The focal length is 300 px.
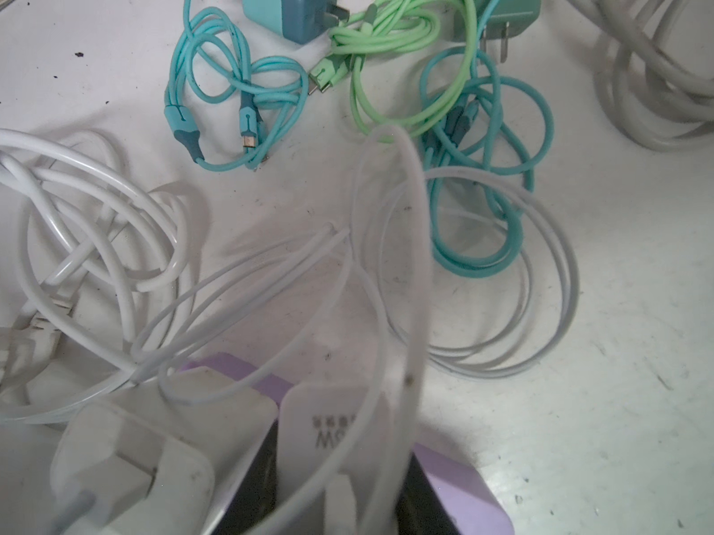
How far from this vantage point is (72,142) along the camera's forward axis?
0.190 m

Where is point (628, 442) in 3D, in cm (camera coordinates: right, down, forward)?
(13.1, 8.0, 15.8)

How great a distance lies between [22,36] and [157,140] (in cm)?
14.7

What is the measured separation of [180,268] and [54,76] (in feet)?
0.570

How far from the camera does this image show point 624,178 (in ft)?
0.581

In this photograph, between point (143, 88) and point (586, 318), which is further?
point (143, 88)

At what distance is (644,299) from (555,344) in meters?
0.051

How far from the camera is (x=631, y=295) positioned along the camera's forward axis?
0.168m

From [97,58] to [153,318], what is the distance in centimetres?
18.3

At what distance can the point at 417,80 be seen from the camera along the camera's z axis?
18.9 centimetres

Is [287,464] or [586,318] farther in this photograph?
[586,318]

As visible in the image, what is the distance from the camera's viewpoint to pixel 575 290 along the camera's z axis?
0.169 meters

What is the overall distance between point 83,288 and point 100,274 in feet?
0.054

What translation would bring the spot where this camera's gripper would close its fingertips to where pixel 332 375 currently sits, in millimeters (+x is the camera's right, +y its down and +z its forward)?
(-6, 6, 70)

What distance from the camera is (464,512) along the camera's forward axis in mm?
125

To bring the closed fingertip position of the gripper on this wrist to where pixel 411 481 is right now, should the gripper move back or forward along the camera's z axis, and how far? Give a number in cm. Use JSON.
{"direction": "back", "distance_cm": 2.4}

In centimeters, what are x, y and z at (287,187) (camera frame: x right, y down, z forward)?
(-4.3, -4.6, 18.1)

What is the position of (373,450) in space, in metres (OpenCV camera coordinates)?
(0.004, 0.041, 0.074)

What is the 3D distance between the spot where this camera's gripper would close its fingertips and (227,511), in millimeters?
39

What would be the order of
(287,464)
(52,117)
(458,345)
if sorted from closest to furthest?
(287,464) → (458,345) → (52,117)

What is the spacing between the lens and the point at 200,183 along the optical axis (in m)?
0.183

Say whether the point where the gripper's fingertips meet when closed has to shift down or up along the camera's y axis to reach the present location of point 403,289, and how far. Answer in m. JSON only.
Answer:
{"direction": "up", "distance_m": 0.038}

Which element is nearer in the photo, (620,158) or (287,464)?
(287,464)

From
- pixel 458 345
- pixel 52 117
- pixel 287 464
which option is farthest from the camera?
pixel 52 117

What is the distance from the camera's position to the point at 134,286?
0.558ft

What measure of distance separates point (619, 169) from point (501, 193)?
75 millimetres

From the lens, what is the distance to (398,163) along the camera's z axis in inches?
7.14
